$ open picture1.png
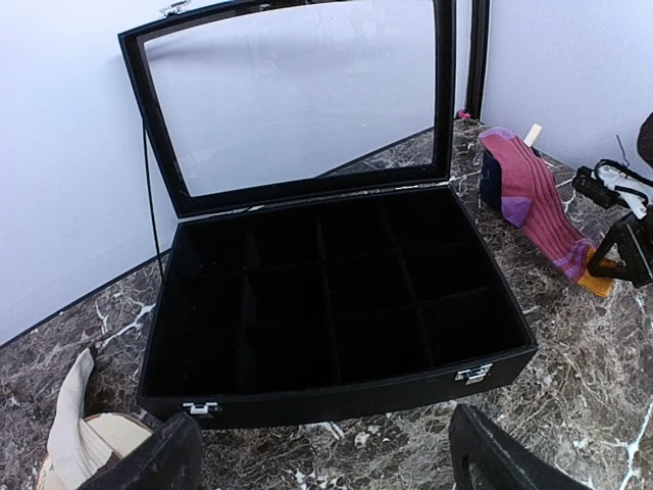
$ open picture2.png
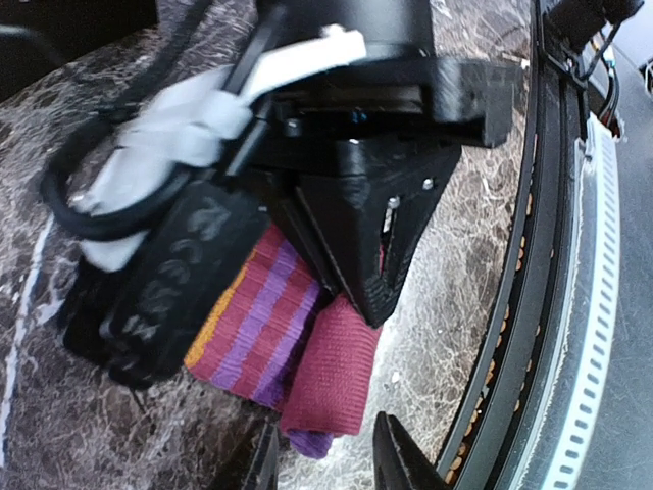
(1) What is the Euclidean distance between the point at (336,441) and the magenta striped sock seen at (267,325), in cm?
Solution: 6.4 cm
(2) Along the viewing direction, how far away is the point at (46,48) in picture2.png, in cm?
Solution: 14.5 cm
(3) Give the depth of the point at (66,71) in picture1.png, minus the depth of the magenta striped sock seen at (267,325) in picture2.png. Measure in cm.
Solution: 16.0 cm
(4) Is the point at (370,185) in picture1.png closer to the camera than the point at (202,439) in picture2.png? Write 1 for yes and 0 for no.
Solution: 0
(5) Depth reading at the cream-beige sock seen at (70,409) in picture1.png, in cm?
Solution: 28.1 cm
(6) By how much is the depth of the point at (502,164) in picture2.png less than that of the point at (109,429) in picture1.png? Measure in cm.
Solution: 7.1 cm
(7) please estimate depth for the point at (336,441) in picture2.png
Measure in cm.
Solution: 14.3 cm
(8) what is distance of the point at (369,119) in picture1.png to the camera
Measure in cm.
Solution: 39.2 cm
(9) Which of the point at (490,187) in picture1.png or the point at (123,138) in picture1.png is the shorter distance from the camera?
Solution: The point at (123,138) in picture1.png
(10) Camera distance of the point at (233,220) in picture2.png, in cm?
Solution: 6.7 cm
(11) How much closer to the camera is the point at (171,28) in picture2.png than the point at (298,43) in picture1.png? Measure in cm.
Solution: 13.6 cm
